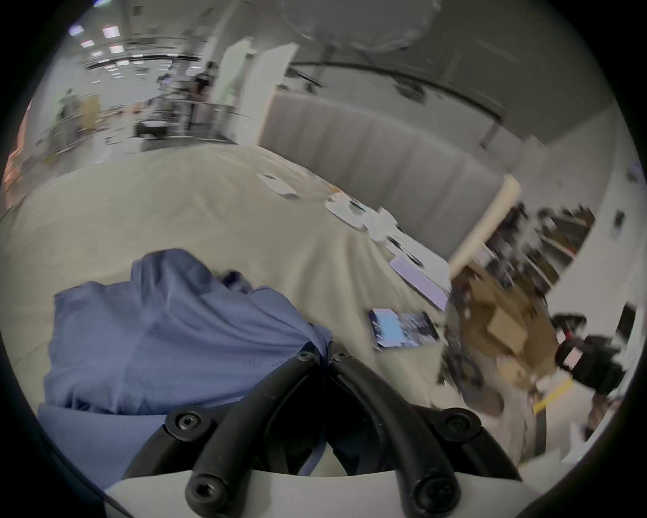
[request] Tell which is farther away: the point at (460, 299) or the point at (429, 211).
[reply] The point at (460, 299), I'd say.
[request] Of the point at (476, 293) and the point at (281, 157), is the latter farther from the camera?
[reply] No
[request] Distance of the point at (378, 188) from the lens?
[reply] The depth is 61 cm.
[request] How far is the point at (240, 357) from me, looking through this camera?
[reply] Roughly 14 cm from the viewpoint.
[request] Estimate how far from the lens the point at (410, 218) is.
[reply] Its depth is about 58 cm.
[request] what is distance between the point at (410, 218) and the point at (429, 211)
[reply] 7 cm
